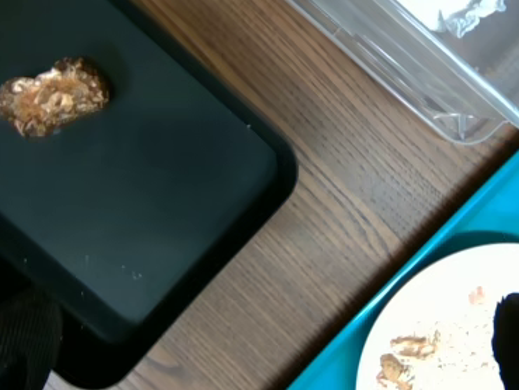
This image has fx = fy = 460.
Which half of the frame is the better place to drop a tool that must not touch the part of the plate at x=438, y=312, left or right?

Left

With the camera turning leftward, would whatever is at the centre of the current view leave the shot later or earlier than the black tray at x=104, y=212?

Earlier

